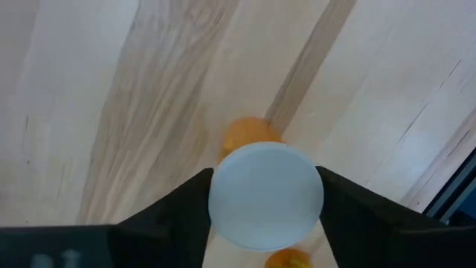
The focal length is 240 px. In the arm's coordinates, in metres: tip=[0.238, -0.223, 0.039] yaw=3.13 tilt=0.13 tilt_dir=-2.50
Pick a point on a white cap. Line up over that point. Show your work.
White cap: at (265, 195)
Spot straight below the gripper: (262, 178)
Error right in the picture ≈ -0.003 m
Error up in the picture ≈ 0.004 m
Picture right, in the arm's axes = (cos(yaw), sin(yaw)) = (cos(3.13), sin(3.13)) = (-1.000, 0.012)
Picture up, in the arm's axes = (-sin(yaw), cos(yaw)) = (-0.012, -1.000)
Move = error right × picture right + error up × picture up = -0.003 × (-1.000, 0.012) + 0.004 × (-0.012, -1.000) = (0.003, -0.004) m
Target = tip + move = (0.238, -0.223) + (0.003, -0.004) = (0.241, -0.227) m
Distance to move = √(0.003² + (-0.004)²) = 0.005 m
Lined up before the move (within 0.02 m)? 0.005 < 0.02, so yes
